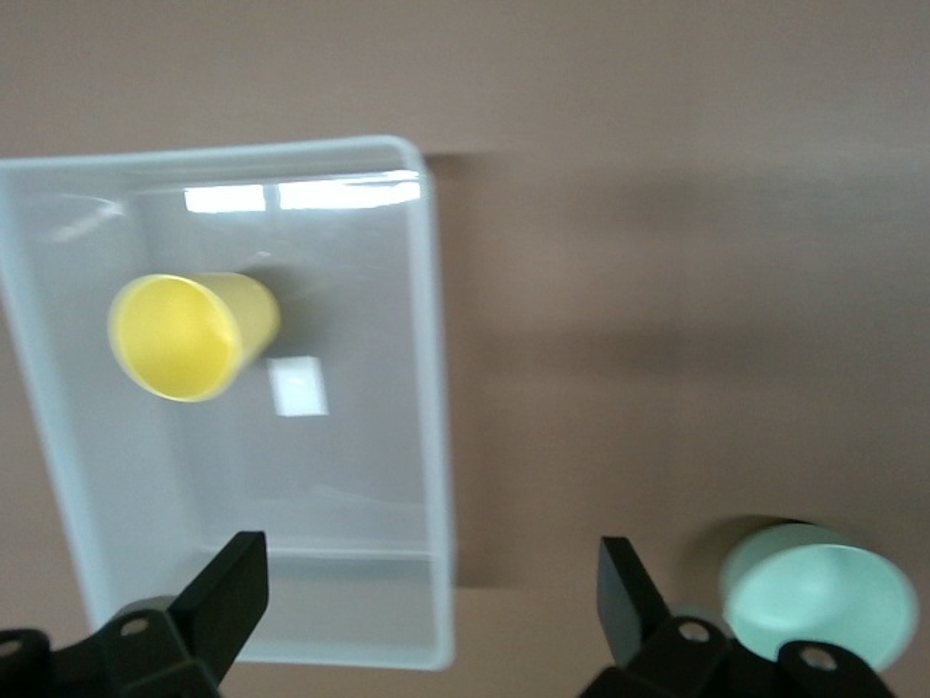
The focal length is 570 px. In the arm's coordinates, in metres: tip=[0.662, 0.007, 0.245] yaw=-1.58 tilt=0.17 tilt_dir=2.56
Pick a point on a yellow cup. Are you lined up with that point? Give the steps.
Yellow cup: at (185, 333)
Spot straight below the gripper: (486, 363)
Gap right in the image ≈ -0.205 m
Gap up in the image ≈ 0.028 m
Image right, in the arm's axes = (cos(yaw), sin(yaw)) = (cos(-1.58), sin(-1.58)) = (-0.009, -1.000)
Image up, in the arm's axes = (-sin(yaw), cos(yaw)) = (1.000, -0.009)
Move = gap right × image right + gap up × image up = -0.205 × (-0.009, -1.000) + 0.028 × (1.000, -0.009) = (0.030, 0.205) m
New position = tip + move = (0.662, 0.007) + (0.030, 0.205) = (0.692, 0.212) m
Length of the move = √(0.030² + 0.205²) = 0.207 m
Lined up (within 0.02 m)? 0.207 ≥ 0.02, so no
